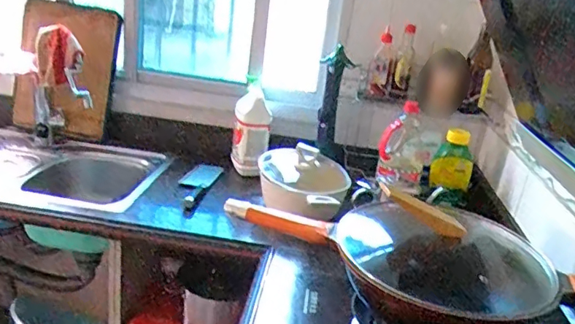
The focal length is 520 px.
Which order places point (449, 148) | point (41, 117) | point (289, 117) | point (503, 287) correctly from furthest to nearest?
1. point (41, 117)
2. point (289, 117)
3. point (449, 148)
4. point (503, 287)

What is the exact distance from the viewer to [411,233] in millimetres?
798

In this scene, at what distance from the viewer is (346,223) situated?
85.1 cm

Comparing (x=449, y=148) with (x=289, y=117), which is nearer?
(x=449, y=148)

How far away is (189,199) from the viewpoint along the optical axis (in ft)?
4.02

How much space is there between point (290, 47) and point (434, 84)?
442mm

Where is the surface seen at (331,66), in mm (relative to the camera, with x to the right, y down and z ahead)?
(113, -245, 1345)

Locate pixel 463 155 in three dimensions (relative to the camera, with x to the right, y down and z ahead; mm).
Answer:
(416, -15, 1236)

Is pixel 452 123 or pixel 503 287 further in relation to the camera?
pixel 452 123

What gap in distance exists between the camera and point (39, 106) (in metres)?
1.61

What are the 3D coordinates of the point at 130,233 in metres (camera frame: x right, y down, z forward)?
(-0.348, 0.157, 1.158)

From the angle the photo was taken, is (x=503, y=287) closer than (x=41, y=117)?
Yes

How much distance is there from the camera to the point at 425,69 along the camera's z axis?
1.31 meters

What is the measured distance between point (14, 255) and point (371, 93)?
114.0 cm

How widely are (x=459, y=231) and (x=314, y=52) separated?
96.7cm

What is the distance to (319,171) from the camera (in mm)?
1249

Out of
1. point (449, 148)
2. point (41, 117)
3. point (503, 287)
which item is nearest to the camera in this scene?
point (503, 287)

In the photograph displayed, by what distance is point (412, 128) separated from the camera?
4.231 feet

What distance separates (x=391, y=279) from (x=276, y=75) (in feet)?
2.92

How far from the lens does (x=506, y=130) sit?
126.9 centimetres

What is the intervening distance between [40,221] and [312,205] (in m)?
0.59

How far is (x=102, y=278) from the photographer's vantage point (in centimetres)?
142.9

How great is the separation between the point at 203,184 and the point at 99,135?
1.567ft
